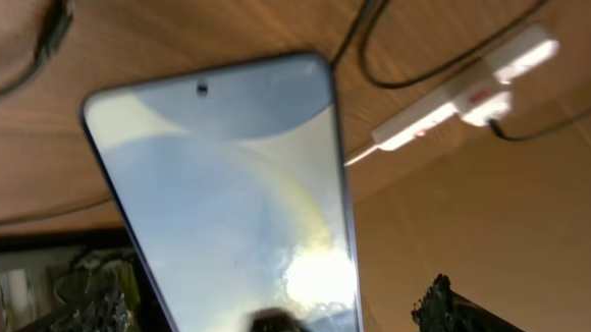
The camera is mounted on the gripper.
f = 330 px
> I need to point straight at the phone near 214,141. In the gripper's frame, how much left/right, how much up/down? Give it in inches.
Move 0.7 in to the left and 1.6 in up.
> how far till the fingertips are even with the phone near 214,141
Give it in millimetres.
It's 21 mm.
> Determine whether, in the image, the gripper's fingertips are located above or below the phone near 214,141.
The gripper's fingertips appear below the phone near 214,141 in the image.
